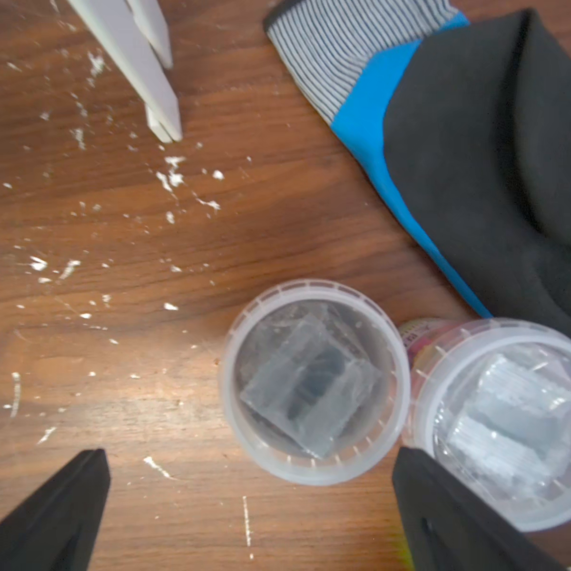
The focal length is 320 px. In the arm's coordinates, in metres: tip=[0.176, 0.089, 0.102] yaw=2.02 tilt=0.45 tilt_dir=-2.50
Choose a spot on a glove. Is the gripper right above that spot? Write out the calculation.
Glove: at (511, 167)
Spot straight below the gripper: (260, 423)
Gap right in the image ~ 0.119 m
Gap up in the image ~ 0.106 m
Image right, in the arm's axes = (cos(yaw), sin(yaw)) = (cos(2.02), sin(2.02)) = (-0.434, 0.901)
Image up, in the arm's axes = (-sin(yaw), cos(yaw)) = (-0.901, -0.434)
Move = gap right * image right + gap up * image up = 0.119 * (-0.434, 0.901) + 0.106 * (-0.901, -0.434) = (-0.147, 0.061) m
Target = tip + move = (0.176, 0.089) + (-0.147, 0.061) = (0.029, 0.150) m
Length of the move = sqrt((-0.147)**2 + 0.061**2) = 0.159 m
Lined up (within 0.02 m)? 0.159 >= 0.02, so no
